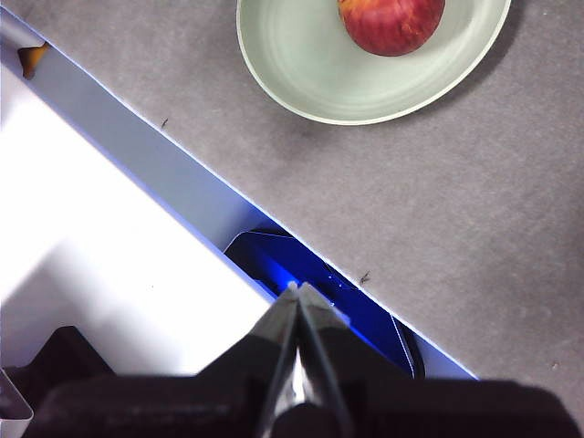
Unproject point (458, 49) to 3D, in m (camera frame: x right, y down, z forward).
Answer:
(0.113, -0.120, 0.295)

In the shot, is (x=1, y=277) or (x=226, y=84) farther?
(x=1, y=277)

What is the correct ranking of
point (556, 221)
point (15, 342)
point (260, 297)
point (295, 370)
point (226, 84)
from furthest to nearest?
point (15, 342), point (226, 84), point (260, 297), point (556, 221), point (295, 370)

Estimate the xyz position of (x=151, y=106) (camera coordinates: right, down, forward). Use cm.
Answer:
(-13.3, -10.0, 37.2)

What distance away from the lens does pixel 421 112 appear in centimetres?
30.1

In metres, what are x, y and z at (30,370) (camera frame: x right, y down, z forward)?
(-0.238, 0.135, 0.364)

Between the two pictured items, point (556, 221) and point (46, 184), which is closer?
point (556, 221)

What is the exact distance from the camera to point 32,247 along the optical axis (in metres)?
0.40

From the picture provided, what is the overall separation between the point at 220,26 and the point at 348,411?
363 millimetres

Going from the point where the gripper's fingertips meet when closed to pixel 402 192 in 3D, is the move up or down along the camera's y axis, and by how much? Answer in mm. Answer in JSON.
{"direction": "up", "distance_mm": 44}

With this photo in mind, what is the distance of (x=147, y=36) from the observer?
0.38 meters

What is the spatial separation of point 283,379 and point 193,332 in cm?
25.6

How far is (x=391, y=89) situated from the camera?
12.08 inches

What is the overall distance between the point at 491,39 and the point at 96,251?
356mm

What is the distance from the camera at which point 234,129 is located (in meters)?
0.34

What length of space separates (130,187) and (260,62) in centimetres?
16.0

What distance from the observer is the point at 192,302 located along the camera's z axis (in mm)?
338

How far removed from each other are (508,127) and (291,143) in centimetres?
15.6

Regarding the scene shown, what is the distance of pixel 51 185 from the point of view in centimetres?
39.9

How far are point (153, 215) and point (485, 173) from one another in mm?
267

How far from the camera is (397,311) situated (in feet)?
0.94

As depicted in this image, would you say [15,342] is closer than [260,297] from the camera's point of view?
No

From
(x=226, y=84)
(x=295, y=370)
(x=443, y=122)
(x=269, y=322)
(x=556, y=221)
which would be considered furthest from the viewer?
(x=226, y=84)

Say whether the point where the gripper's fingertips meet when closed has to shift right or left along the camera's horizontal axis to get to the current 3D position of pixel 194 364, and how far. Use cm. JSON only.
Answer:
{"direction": "left", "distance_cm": 8.4}

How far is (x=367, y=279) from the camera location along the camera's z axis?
295 mm

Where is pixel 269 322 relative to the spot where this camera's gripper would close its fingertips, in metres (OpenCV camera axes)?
(-0.007, 0.000, -0.030)

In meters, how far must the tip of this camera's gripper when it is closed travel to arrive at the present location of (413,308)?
0.17
